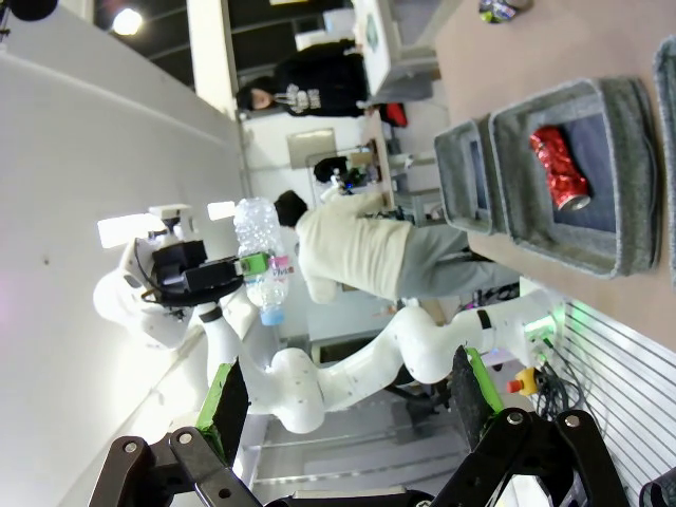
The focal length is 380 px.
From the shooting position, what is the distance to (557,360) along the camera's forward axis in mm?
822

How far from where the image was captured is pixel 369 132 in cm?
242.2

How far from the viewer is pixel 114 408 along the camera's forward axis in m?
1.859

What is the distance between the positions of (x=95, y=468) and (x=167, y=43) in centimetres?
606.6

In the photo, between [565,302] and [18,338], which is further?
[18,338]

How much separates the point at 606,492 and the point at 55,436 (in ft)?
6.705

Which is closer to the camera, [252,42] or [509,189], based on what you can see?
[509,189]

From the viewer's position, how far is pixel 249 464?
338.7 cm

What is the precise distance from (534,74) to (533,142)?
13.0 cm

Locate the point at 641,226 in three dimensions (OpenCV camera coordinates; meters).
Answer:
(0.326, -0.037, 0.318)

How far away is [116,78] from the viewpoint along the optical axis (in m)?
2.349

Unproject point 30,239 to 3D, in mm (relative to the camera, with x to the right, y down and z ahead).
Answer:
(-1481, -106, 1446)

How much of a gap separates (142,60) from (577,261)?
3540 mm

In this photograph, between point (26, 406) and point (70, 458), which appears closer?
point (26, 406)

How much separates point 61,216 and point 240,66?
4.814 meters

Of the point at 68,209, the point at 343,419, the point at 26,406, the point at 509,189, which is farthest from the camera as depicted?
the point at 343,419

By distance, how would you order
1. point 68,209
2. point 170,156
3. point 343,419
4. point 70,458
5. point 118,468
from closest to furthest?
point 118,468 → point 70,458 → point 68,209 → point 170,156 → point 343,419

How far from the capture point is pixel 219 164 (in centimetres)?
469.1

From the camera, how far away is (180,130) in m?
3.541

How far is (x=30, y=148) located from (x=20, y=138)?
0.086 meters

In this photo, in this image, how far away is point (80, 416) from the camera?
61.51 inches

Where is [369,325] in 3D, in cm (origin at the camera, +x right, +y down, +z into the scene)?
(49.5, 96.3, 568.9)

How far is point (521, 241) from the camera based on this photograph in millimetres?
579
